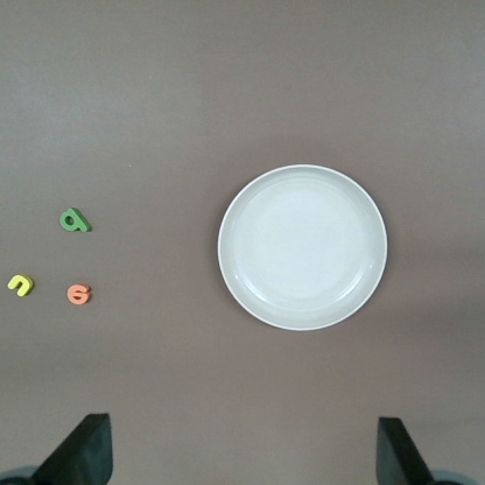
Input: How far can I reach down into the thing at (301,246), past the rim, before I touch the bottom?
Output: 2 centimetres.
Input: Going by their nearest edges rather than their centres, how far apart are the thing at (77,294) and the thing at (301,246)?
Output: 17 centimetres.
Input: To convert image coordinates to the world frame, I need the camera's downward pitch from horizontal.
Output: 79°.
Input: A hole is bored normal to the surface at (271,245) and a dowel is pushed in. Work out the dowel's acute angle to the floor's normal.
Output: 2°.
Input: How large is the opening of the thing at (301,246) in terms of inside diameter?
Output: 19 centimetres.
